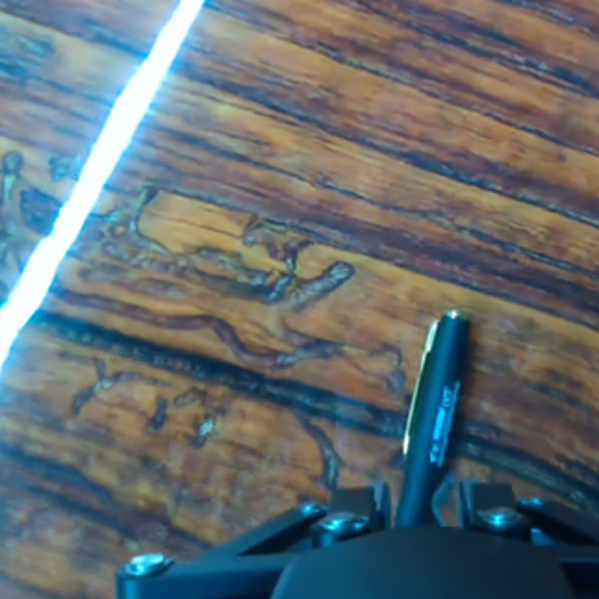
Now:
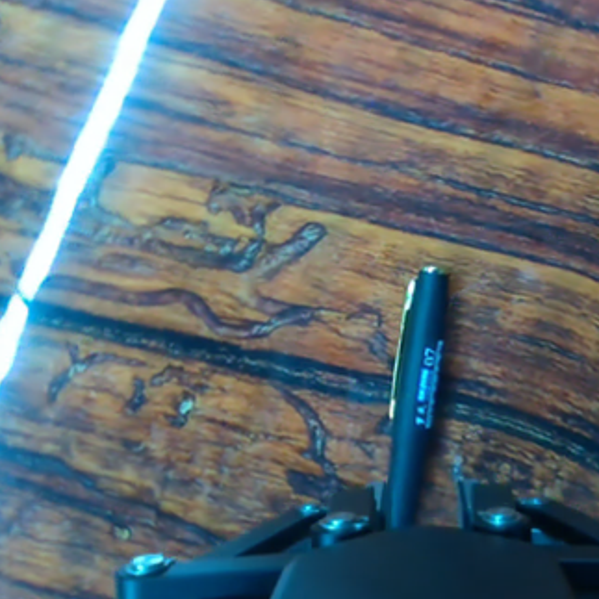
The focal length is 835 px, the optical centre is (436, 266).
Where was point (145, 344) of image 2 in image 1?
[171, 365]
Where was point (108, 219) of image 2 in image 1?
[145, 244]
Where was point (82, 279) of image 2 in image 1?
[115, 299]
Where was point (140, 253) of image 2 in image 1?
[174, 279]
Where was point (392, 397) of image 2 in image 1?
[406, 434]
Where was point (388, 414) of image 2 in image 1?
[402, 449]
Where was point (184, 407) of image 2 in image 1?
[204, 428]
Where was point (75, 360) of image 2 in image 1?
[101, 377]
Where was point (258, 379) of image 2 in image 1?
[279, 407]
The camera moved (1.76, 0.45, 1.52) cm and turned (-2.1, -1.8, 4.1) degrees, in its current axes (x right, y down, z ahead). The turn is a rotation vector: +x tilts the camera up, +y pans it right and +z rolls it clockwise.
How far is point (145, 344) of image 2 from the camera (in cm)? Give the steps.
Match in image 1: (171, 365)
Lens distortion: small
With the camera's turn undone = (171, 365) rotated by (2.1, 1.8, -4.1) degrees = (207, 351)
Parallax in x = 207 - 145 = 62 px
Pixels from centre = 207 - 436 = -229 px
Depth = (focal length * move right - pixels from centre * move ahead) / parallax = (835 * 1.76 - (-229) * 1.52) / 62 = (1469.6 - (-348.08)) / 62 = 1817.68 / 62 = 29.3 cm
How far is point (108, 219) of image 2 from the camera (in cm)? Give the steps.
Match in image 1: (145, 244)
Lens distortion: small
With the camera's turn undone = (145, 244) rotated by (2.1, 1.8, -4.1) degrees = (172, 233)
Parallax in x = 172 - 108 = 64 px
Pixels from centre = 172 - 436 = -264 px
Depth = (focal length * move right - pixels from centre * move ahead) / parallax = (835 * 1.76 - (-264) * 1.52) / 64 = (1469.6 - (-401.28)) / 64 = 1870.88 / 64 = 29.2 cm
